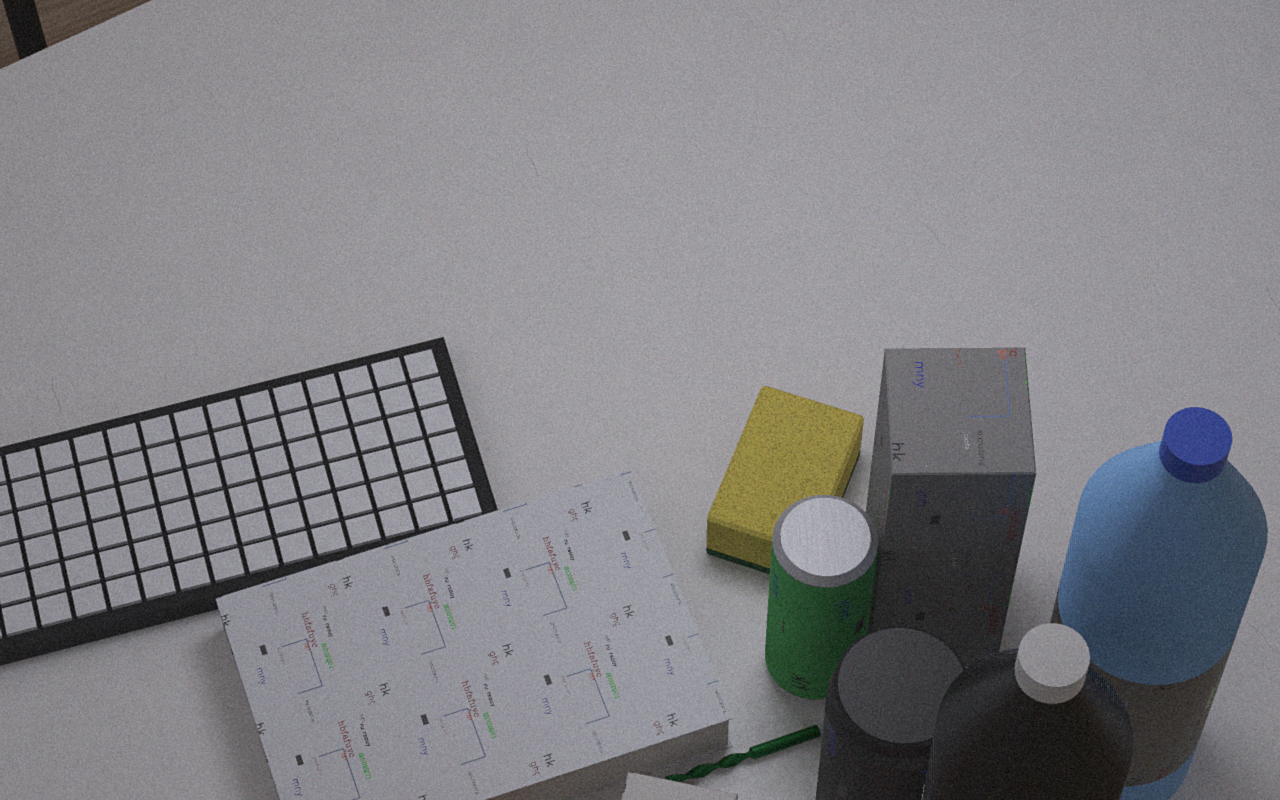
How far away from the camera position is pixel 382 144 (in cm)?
178.4

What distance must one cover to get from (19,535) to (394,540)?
0.21 m

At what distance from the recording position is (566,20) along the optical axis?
6.018ft

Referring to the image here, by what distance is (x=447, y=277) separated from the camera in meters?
1.73

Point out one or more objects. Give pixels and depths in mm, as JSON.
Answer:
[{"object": "can", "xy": [817, 591], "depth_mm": 1479}, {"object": "sponge", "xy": [779, 471], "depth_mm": 1615}]

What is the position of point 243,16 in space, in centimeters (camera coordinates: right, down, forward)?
(-24.5, -23.7, 183.8)

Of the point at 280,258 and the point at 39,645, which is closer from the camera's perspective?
the point at 39,645

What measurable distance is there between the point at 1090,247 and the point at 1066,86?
0.392ft

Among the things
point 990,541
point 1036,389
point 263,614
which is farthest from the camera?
point 1036,389

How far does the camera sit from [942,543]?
4.856ft

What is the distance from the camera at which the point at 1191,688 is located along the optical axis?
142.9 cm

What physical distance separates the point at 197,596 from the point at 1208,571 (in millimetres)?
562

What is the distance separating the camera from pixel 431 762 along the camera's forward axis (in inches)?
60.21

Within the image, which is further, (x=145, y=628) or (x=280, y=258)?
(x=280, y=258)

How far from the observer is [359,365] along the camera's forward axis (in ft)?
5.52

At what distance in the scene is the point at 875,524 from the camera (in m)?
1.53

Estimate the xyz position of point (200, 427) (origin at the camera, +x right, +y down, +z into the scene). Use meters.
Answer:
(-0.246, 0.015, 1.659)

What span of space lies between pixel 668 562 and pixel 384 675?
0.16 metres
